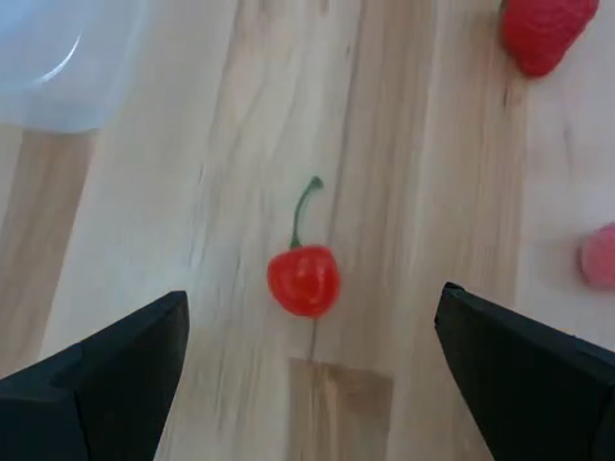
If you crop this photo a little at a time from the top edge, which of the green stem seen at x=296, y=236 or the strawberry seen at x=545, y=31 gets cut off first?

The strawberry.

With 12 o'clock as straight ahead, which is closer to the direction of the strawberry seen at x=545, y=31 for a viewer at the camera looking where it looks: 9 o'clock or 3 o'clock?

3 o'clock.

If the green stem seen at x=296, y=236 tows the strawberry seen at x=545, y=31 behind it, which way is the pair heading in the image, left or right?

Left.

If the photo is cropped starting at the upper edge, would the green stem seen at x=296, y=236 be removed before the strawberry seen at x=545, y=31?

No.

